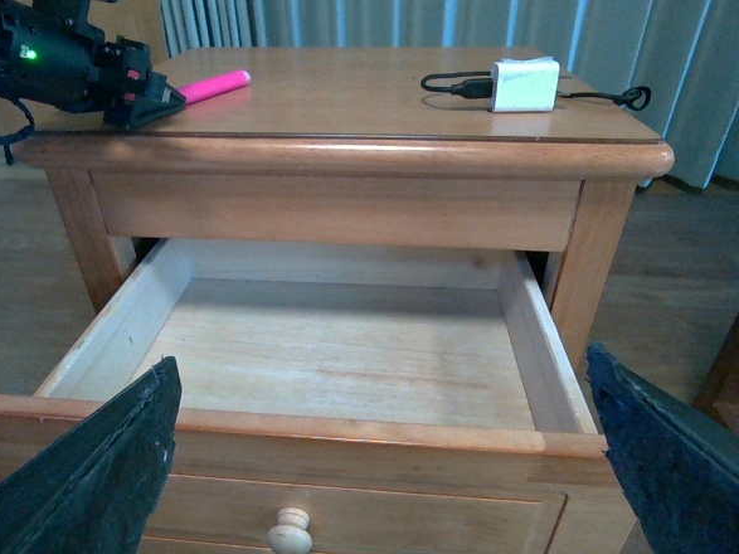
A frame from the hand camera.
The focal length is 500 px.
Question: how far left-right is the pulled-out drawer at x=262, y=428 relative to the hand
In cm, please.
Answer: left 4.6

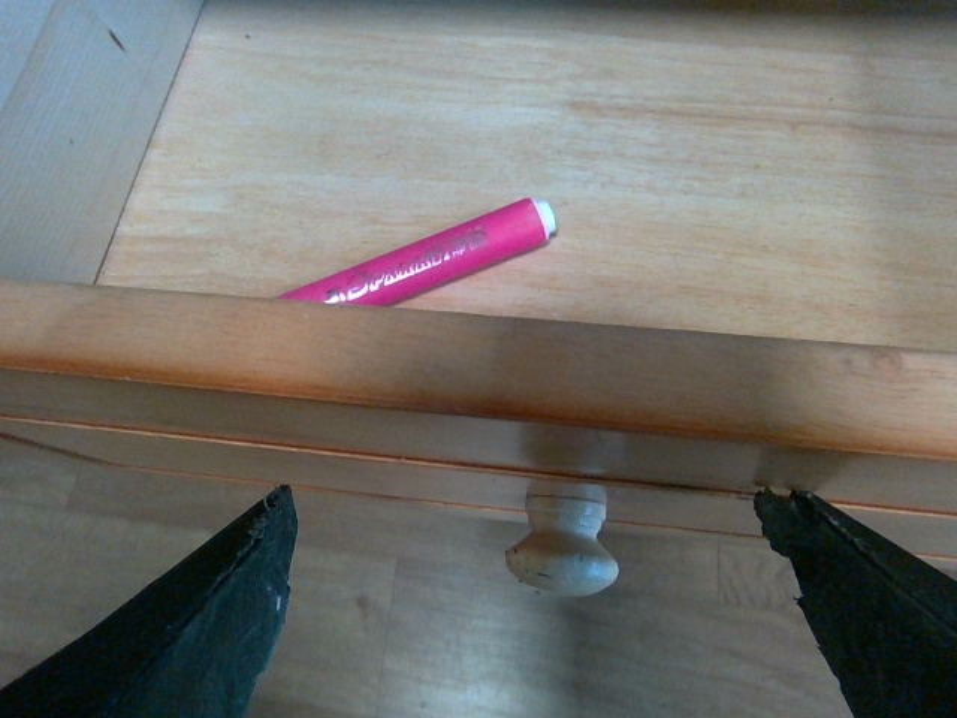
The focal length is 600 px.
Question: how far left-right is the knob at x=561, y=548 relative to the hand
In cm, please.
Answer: right 0.9

